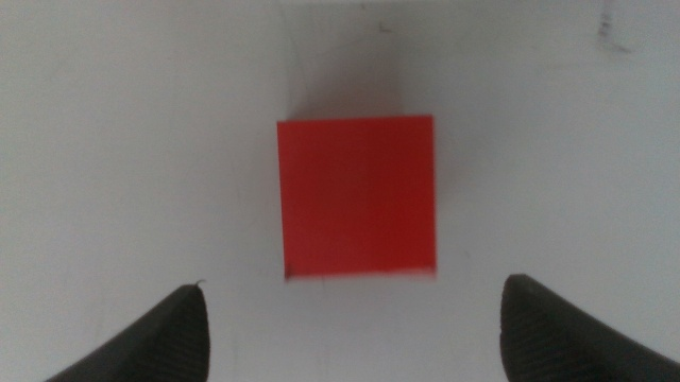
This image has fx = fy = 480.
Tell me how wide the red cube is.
48 millimeters.
